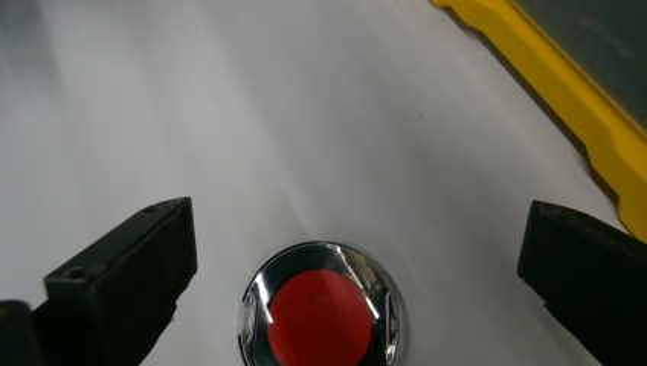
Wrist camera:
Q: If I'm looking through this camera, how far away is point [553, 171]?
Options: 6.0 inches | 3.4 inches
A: 6.0 inches
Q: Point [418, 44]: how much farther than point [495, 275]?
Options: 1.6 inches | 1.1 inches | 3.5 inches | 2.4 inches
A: 1.6 inches
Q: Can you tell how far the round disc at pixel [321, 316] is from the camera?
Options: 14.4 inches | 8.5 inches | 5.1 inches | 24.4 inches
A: 5.1 inches
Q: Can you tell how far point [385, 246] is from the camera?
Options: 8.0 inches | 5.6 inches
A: 5.6 inches
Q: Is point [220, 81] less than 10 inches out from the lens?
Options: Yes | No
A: Yes
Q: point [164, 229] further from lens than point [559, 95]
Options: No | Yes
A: No
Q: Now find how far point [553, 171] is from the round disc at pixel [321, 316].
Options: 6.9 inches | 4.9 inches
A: 4.9 inches
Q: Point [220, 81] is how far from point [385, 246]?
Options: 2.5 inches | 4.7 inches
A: 4.7 inches
